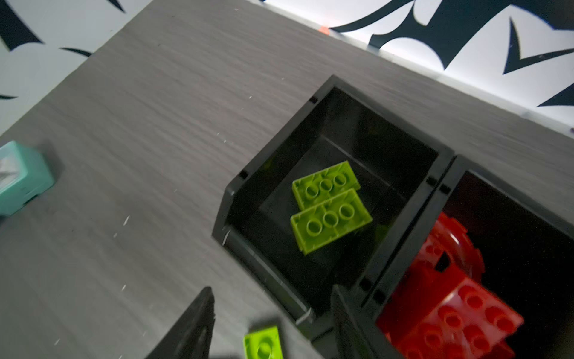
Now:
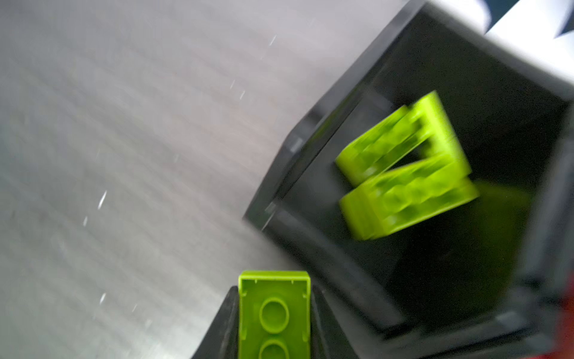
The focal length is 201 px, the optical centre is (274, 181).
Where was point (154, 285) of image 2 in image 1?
[156, 281]
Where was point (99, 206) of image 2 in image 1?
[124, 225]
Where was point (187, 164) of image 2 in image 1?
[183, 194]
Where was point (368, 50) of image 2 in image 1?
[289, 123]
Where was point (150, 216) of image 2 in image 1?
[156, 232]
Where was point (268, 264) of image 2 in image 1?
[231, 270]
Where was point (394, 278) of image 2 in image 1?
[326, 284]
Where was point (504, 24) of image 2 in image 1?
[459, 63]
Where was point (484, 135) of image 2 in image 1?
[401, 173]
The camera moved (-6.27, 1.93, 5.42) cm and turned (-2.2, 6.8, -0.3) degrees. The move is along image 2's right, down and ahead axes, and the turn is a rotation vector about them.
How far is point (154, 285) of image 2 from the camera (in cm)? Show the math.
Same point in image 1: (156, 281)
Lens distortion: small, but non-square pixels can throw off triangulation
Depth ~ 14.7 cm
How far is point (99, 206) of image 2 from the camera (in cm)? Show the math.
Same point in image 1: (124, 225)
Lens distortion: small
With the camera's turn undone = (124, 225) rotated by (2.2, -6.8, 0.3) degrees = (84, 220)
Disparity in x = 84 - 99 = -15 px
Pixels from centre = 84 - 274 = -190 px
Depth = (focal length * move right - pixels from centre * move ahead) / disparity = (201 * (-6.27) - (-190) * 5.42) / (-15) = (-1260.27 - (-1029.8)) / (-15) = -230.47 / (-15) = 15.4 cm
